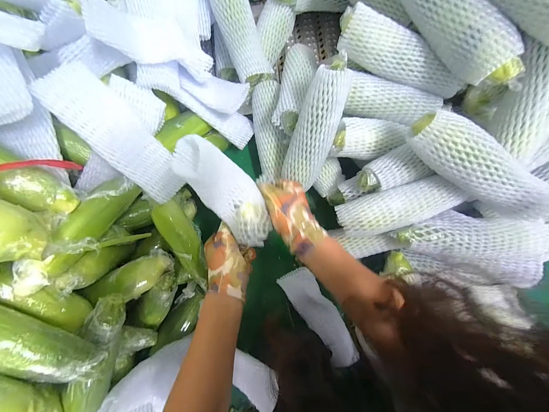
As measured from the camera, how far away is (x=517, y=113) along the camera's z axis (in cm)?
32.4

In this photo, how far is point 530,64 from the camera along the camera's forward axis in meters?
0.311

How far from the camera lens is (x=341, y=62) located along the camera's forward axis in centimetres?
34.3

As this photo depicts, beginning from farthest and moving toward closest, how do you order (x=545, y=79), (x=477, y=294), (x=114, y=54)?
1. (x=477, y=294)
2. (x=114, y=54)
3. (x=545, y=79)

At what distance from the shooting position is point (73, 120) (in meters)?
0.298

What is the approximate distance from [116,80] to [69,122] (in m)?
0.085

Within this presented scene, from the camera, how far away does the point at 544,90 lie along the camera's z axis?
305 millimetres

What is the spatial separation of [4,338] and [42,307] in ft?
0.183

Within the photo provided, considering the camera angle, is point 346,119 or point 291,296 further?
point 291,296

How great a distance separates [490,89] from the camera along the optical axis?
1.185 feet

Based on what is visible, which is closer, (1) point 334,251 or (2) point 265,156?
(1) point 334,251

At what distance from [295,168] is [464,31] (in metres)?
0.289

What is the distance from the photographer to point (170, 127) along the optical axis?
0.427 m

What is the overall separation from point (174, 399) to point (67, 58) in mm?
478

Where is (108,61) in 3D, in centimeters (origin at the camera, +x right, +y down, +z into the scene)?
(-25.9, -22.6, 36.8)

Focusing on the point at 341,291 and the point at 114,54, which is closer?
the point at 341,291

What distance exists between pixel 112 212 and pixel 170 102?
263 mm

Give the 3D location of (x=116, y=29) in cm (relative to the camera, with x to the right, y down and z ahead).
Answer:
(-22.2, -24.8, 33.2)

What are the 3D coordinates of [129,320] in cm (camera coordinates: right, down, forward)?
(-25.8, 20.3, 41.9)

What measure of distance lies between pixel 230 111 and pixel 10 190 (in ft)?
1.042

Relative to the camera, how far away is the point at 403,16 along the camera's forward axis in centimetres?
37.7

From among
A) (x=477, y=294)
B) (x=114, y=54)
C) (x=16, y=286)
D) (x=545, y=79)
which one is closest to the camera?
(x=16, y=286)

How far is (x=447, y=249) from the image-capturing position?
37.5 centimetres
